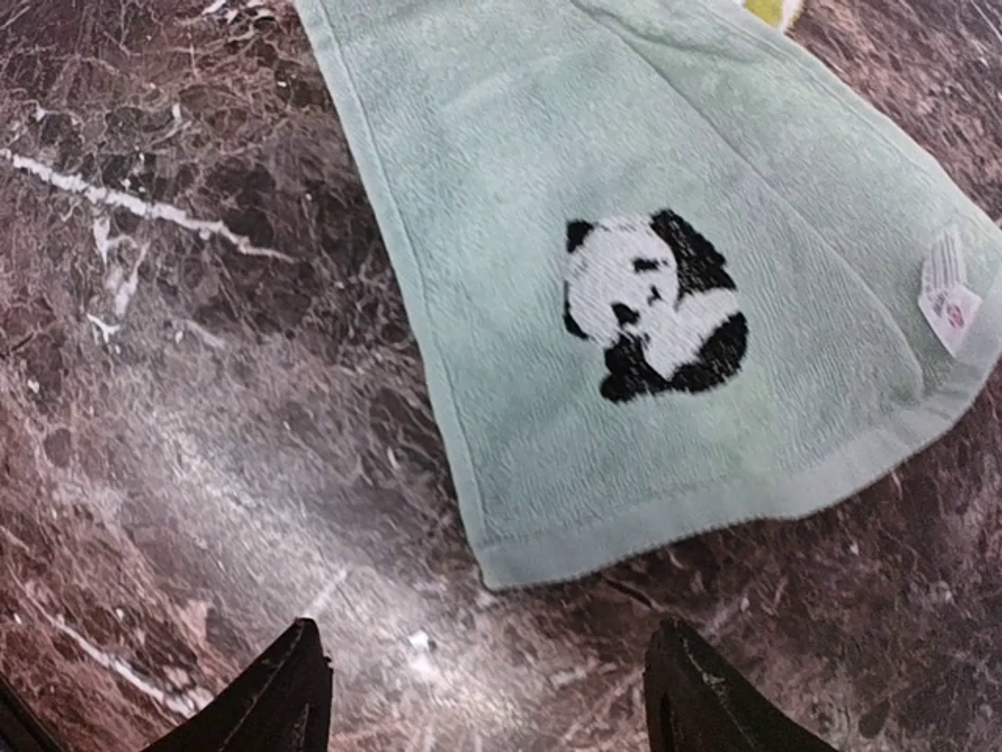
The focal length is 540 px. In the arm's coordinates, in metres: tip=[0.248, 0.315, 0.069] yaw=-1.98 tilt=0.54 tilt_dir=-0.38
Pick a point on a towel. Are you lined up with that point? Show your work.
Towel: pixel (700, 296)
Going straight down, the gripper lands at: (492, 575)
Offset right in the image ~ 0.061 m
Offset up in the image ~ 0.079 m
Image right, in the arm's axes = (cos(yaw), sin(yaw)) = (cos(-1.98), sin(-1.98)) = (-0.398, -0.917)
Image up, in the arm's axes = (-sin(yaw), cos(yaw)) = (0.917, -0.398)
Move = offset right * image right + offset up * image up = 0.061 * (-0.398, -0.917) + 0.079 * (0.917, -0.398) = (0.048, -0.087) m
Goal = tip + move = (0.248, 0.315) + (0.048, -0.087) = (0.296, 0.228) m
Distance to move = sqrt(0.048**2 + (-0.087)**2) = 0.099 m
Lined up (within 0.02 m)? 0.099 >= 0.02, so no
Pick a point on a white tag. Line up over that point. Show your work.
White tag: pixel (947, 304)
Going straight down, the gripper lands at: (492, 575)
Offset right in the image ~ 0.162 m
Offset up in the image ~ 0.081 m
Image right, in the arm's axes = (cos(yaw), sin(yaw)) = (cos(-1.98), sin(-1.98)) = (-0.398, -0.917)
Image up, in the arm's axes = (-sin(yaw), cos(yaw)) = (0.917, -0.398)
Move = offset right * image right + offset up * image up = 0.162 * (-0.398, -0.917) + 0.081 * (0.917, -0.398) = (0.010, -0.181) m
Goal = tip + move = (0.248, 0.315) + (0.010, -0.181) = (0.258, 0.134) m
Distance to move = sqrt(0.010**2 + (-0.181)**2) = 0.181 m
Already lined up (within 0.02 m)? 0.181 >= 0.02, so no
